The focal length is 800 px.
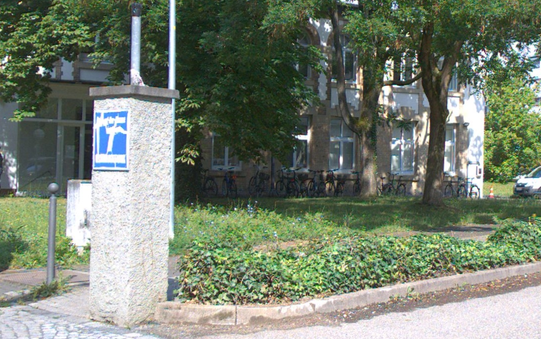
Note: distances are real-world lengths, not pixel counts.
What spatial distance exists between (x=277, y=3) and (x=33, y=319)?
24.8 feet

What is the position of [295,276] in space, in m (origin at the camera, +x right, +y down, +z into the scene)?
(0.24, 0.97, 7.69)

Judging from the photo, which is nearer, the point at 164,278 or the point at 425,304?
the point at 164,278

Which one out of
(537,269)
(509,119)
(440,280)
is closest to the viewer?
(440,280)

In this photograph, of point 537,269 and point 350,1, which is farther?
point 350,1

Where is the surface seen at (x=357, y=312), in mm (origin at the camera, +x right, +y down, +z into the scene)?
(812, 1272, 7481)

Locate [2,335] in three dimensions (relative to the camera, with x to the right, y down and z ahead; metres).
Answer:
(-2.08, 1.24, 6.56)

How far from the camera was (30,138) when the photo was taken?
29932 millimetres

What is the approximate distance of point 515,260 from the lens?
420 inches

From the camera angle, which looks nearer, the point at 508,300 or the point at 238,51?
the point at 508,300

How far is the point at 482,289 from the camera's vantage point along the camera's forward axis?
29.5 feet

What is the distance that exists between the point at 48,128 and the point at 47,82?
394 cm

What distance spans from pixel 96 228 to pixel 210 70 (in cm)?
750

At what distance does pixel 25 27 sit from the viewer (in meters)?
24.6

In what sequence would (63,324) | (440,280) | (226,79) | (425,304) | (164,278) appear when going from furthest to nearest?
(226,79) > (440,280) > (425,304) > (164,278) > (63,324)

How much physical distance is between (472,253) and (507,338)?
10.4 ft

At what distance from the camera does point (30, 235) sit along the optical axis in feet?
36.2

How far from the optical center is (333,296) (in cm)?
768

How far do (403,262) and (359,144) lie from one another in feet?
83.9

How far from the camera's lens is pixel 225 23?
16015mm

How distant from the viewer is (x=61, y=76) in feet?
92.1

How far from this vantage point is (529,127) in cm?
5010

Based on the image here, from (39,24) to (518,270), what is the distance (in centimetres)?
1614
